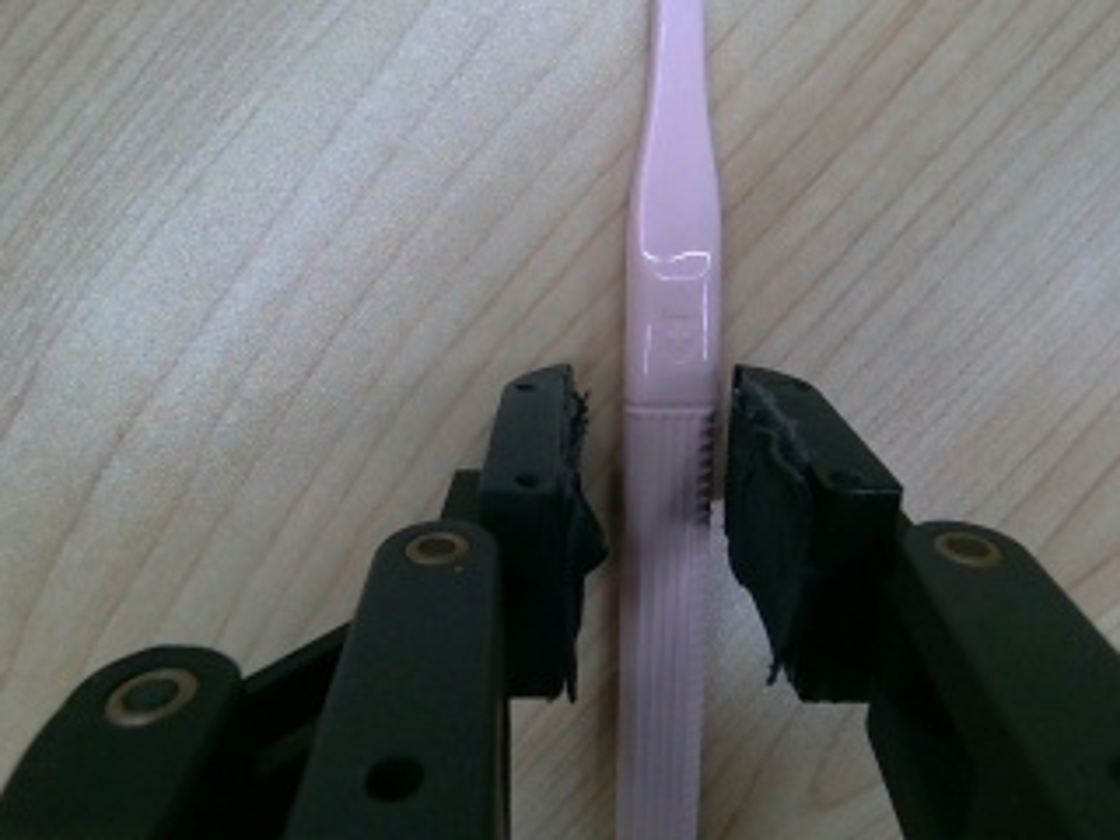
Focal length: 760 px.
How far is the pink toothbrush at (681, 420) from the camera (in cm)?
9.7
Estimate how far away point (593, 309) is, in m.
0.105
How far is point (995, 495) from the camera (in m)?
0.116
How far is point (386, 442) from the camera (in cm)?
10.6
